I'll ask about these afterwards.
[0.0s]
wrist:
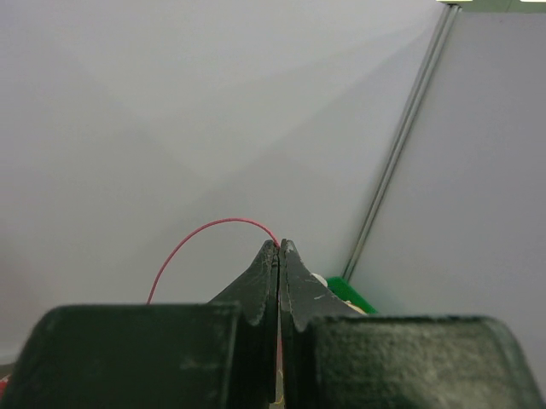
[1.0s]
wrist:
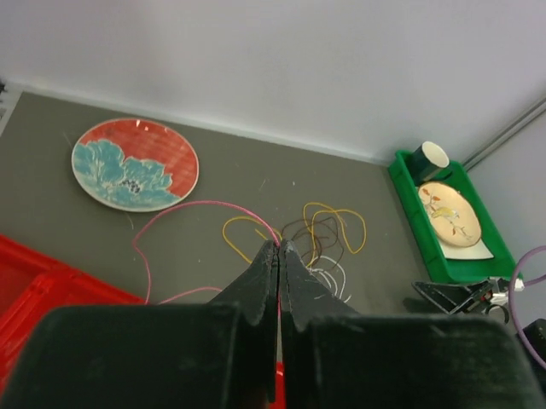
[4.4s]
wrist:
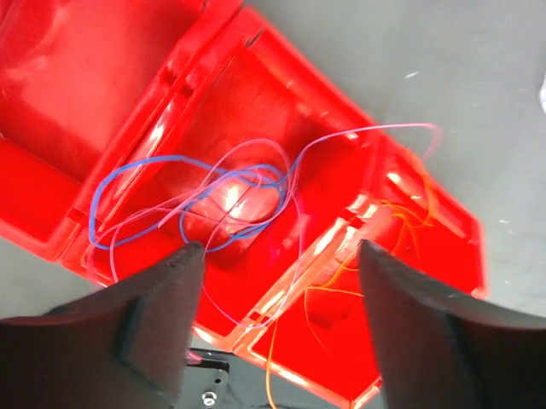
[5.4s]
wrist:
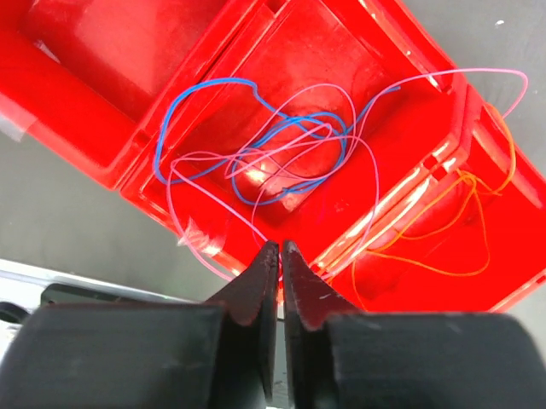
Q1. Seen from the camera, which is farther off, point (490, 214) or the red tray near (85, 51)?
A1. point (490, 214)

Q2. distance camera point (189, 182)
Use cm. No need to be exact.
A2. 21 centimeters

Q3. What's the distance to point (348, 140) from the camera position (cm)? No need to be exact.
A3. 25 centimeters

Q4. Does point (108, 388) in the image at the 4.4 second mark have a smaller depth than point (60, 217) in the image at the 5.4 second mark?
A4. yes

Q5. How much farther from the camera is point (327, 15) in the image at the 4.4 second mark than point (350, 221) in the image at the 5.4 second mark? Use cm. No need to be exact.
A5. 3 centimeters

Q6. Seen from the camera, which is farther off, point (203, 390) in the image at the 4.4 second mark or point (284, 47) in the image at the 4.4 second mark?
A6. point (203, 390) in the image at the 4.4 second mark

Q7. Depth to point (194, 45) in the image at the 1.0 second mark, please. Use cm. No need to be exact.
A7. 63 centimeters

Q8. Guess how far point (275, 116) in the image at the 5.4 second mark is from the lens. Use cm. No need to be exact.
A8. 24 centimeters

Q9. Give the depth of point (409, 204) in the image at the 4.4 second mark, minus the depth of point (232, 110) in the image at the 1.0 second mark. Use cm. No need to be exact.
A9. -51 centimeters

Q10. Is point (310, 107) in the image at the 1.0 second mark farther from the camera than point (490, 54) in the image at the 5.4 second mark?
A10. yes

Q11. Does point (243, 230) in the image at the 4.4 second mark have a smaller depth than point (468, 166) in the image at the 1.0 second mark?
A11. yes

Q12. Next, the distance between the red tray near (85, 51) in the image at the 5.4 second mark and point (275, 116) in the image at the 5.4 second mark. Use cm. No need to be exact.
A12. 13 centimeters

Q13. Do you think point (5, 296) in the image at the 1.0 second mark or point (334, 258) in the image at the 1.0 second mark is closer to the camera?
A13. point (5, 296) in the image at the 1.0 second mark

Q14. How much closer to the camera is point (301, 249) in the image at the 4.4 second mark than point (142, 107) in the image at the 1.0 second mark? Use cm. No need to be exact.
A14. 52 centimeters

